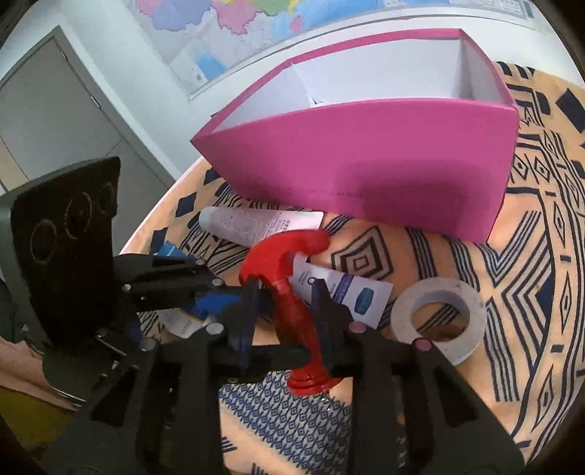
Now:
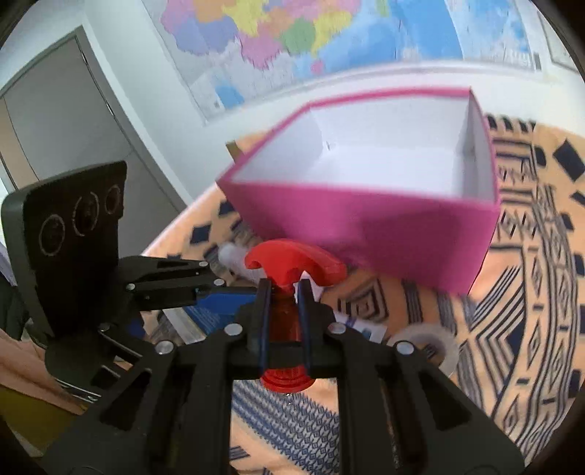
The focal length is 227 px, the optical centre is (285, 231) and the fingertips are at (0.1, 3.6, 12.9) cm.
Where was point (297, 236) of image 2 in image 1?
[285, 192]
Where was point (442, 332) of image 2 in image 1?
[462, 288]
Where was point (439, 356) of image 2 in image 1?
[462, 320]
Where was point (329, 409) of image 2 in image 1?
[337, 398]
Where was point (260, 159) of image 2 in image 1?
[238, 114]
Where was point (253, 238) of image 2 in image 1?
[238, 201]
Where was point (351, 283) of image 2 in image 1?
[346, 236]
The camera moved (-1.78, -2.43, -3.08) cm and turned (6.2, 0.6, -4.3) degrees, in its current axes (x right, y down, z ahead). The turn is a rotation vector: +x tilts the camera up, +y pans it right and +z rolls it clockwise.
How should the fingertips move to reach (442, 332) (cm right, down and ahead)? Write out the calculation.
Same point in image 1: (462, 288)
Lens distortion: too large to triangulate
Estimated depth ≈ 12.9 cm
Right of the camera ≈ 12.1 cm
Down from the camera ≈ 7.7 cm
Offset = (right, down, depth) - fingertips = (12.1, 7.7, 12.9) - (0.1, 3.6, 12.9) = (12.0, 4.1, 0.0) cm
Is that point where the fingertips would close? no
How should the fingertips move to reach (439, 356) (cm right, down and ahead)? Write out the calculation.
Same point in image 1: (462, 320)
Lens distortion: too large to triangulate
Estimated depth ≈ 12.4 cm
Right of the camera ≈ 12.0 cm
Down from the camera ≈ 9.7 cm
Offset = (right, down, depth) - fingertips = (12.0, 9.7, 12.4) - (0.1, 3.6, 12.9) = (11.9, 6.1, -0.5) cm
Is that point where the fingertips would close? no
